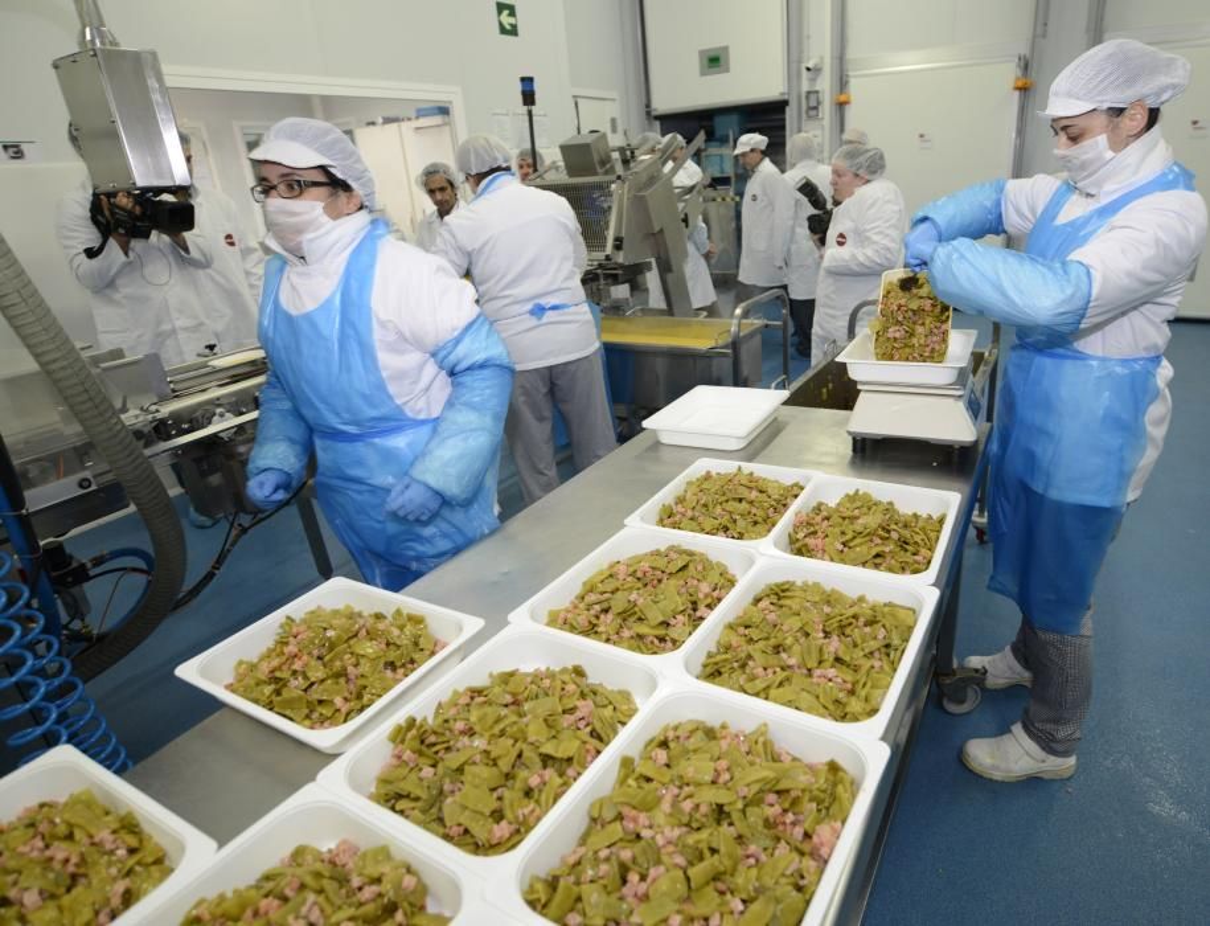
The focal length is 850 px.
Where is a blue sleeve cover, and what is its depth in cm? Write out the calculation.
Position in the image: (467, 413)
Opposite edges: (448, 500), (487, 320)
Apparent span = √((487 - 448)² + (500 - 320)²) = 184 px
Real span ≈ 34.5 cm
Depth = focal length × real span / apparent span = 850 × 34.5 / 184 = 159.4 cm
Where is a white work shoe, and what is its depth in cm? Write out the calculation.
Position in the image: (1014, 758)
Opposite edges: (963, 752), (1074, 766)
Apparent span = √((1074 - 963)² + (766 - 752)²) = 112 px
Real span ≈ 23.6 cm
Depth = focal length × real span / apparent span = 850 × 23.6 / 112 = 179.1 cm
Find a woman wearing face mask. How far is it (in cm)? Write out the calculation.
Position in the image: (370, 365)
Opposite edges: (295, 119), (430, 568)
Apparent span = √((430 - 295)² + (568 - 119)²) = 469 px
Real span ≈ 88.0 cm
Depth = focal length × real span / apparent span = 850 × 88.0 / 469 = 159.5 cm
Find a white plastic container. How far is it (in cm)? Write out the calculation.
Position in the image: (467, 675)
Opposite edges: (353, 804), (605, 646)
Apparent span = √((605 - 353)² + (804 - 646)²) = 297 px
Real span ≈ 39.3 cm
Depth = focal length × real span / apparent span = 850 × 39.3 / 297 = 112.5 cm
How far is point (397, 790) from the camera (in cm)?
98.0
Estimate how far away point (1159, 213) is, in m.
1.33
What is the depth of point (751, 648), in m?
1.16
